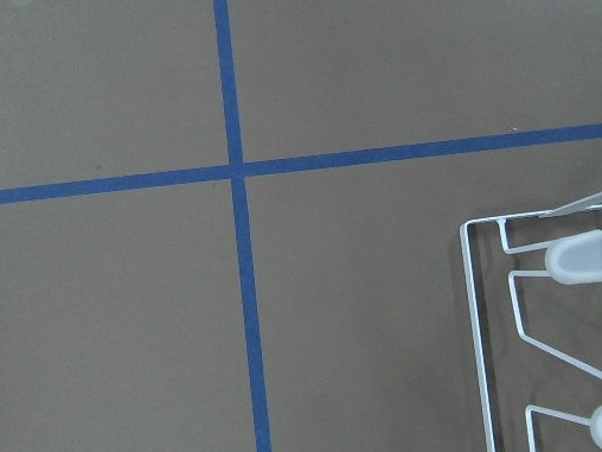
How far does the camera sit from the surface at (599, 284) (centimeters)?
36.5 centimeters.
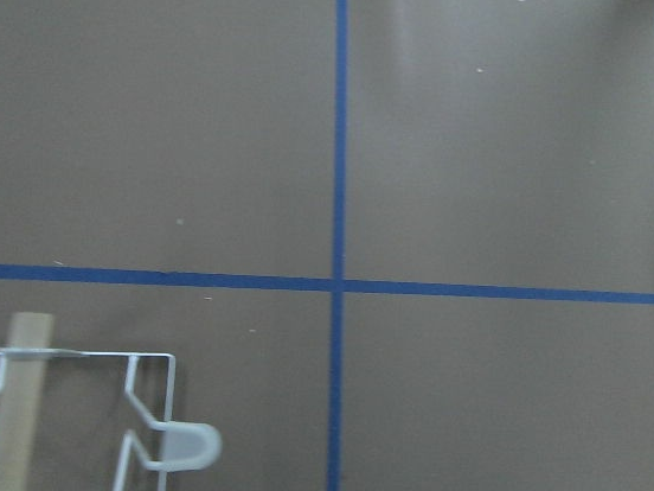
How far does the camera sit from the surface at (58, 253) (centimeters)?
38.2 centimeters.
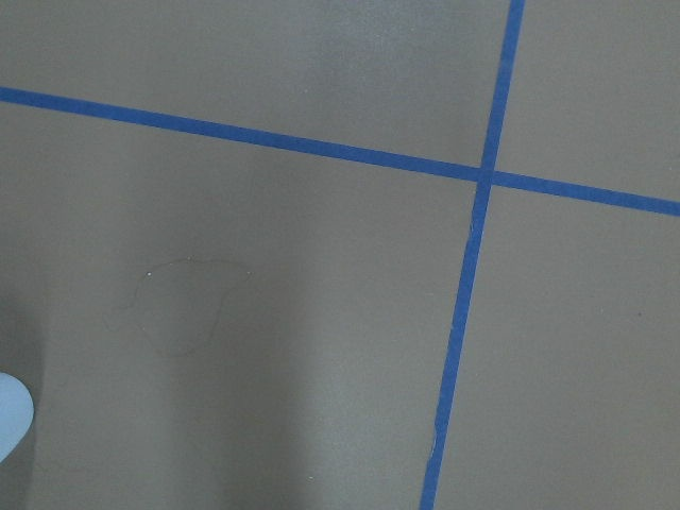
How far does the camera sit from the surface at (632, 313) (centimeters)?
35.2 centimeters.
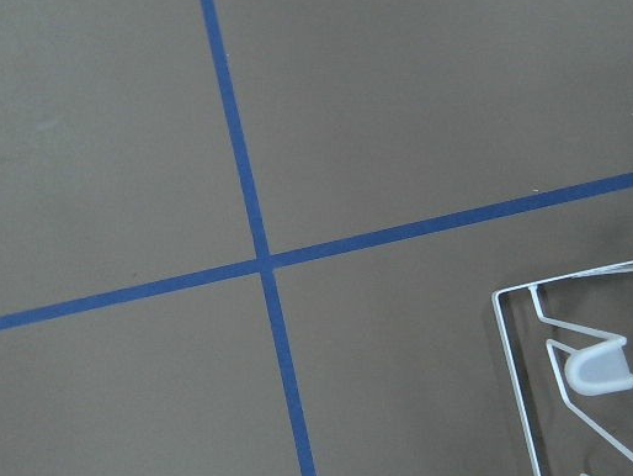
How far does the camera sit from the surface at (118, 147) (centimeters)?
43.6 centimeters.
